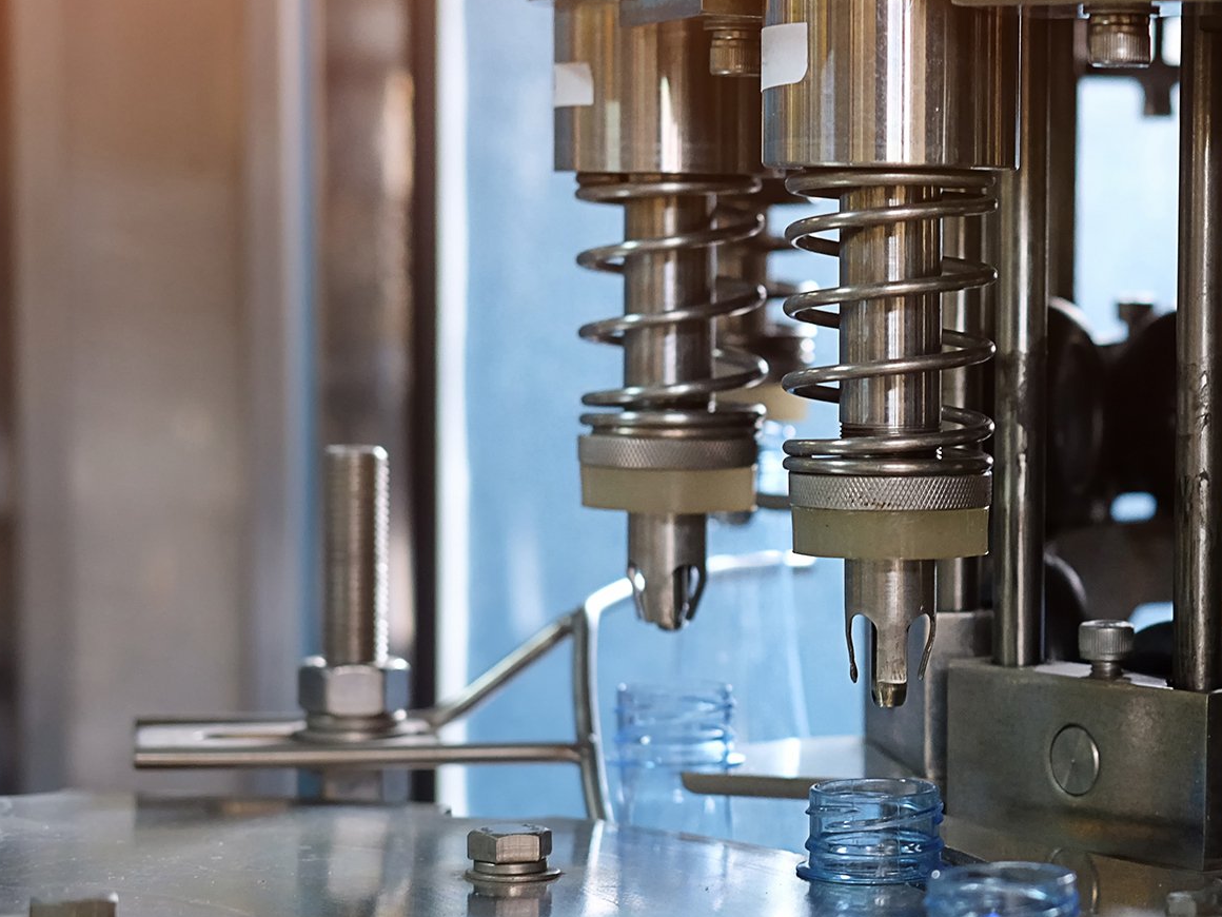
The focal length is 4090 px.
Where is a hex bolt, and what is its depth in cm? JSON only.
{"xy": [354, 555], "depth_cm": 99.7}
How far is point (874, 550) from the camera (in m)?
0.82
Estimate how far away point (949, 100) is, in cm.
80.2
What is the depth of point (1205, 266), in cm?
84.8
